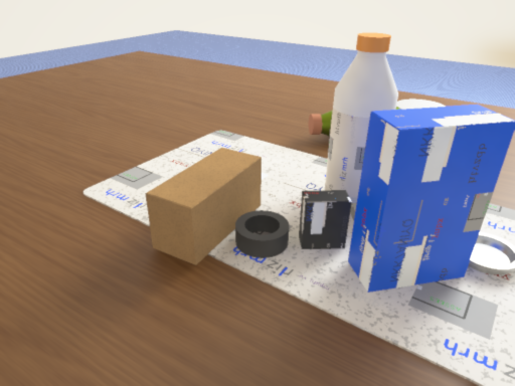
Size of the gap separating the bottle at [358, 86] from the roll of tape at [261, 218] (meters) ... 0.079 metres
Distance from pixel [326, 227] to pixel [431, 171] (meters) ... 0.109 metres
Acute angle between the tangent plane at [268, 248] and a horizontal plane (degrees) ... 90 deg
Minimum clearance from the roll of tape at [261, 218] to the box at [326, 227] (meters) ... 0.011 metres
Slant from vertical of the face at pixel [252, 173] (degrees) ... 0 deg
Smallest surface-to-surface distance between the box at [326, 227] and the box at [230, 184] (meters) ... 0.058 metres
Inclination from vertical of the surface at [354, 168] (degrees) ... 0 deg
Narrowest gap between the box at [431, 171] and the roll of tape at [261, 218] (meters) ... 0.055 metres
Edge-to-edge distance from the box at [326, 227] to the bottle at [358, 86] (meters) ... 0.052 metres
